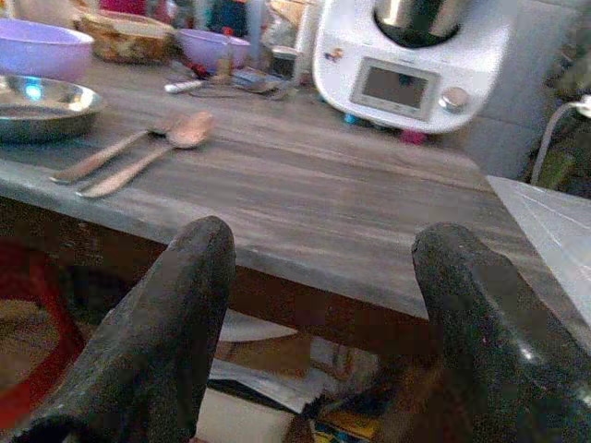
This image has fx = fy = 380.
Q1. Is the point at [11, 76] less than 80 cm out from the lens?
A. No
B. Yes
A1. B

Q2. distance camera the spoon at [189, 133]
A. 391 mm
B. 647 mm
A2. A

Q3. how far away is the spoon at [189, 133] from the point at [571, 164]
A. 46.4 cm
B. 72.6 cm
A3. B

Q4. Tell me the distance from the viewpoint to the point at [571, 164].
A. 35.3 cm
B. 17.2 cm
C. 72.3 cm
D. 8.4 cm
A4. C

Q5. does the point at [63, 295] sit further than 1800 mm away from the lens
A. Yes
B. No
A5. B

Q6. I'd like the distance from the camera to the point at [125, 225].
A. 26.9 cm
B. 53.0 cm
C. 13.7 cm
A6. A

